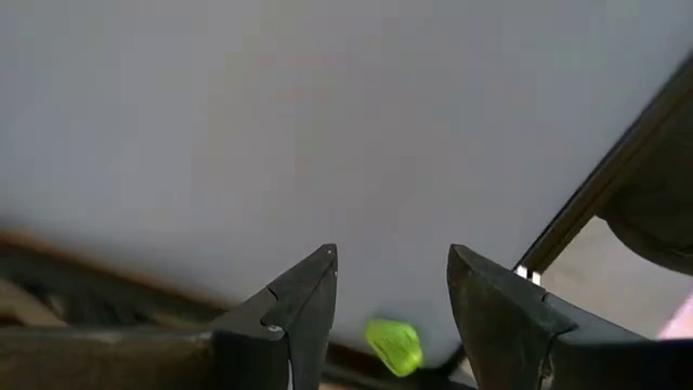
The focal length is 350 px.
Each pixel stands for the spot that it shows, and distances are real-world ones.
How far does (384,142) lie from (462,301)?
12.2cm

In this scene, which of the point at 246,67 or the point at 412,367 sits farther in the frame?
the point at 412,367

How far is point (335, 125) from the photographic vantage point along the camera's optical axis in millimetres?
180

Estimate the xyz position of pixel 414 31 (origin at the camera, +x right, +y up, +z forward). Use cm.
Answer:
(3.0, 7.7, 16.2)

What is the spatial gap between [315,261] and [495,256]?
175 millimetres

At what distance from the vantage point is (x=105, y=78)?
16.3 centimetres

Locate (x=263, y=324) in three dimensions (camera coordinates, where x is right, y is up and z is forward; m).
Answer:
(-0.014, -0.021, 0.058)

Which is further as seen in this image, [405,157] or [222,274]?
[222,274]

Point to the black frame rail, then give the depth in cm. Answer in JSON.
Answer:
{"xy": [606, 185], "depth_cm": 20.6}

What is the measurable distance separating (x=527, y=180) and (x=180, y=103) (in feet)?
0.632

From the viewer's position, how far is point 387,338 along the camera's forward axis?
0.240 meters

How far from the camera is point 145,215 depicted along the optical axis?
198 mm

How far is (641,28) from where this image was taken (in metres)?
0.168

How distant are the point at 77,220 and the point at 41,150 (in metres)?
0.042

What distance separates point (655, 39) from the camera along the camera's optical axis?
0.171m

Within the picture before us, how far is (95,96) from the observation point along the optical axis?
16.6 cm

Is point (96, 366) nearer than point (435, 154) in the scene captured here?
Yes

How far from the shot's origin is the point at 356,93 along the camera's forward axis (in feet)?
0.570
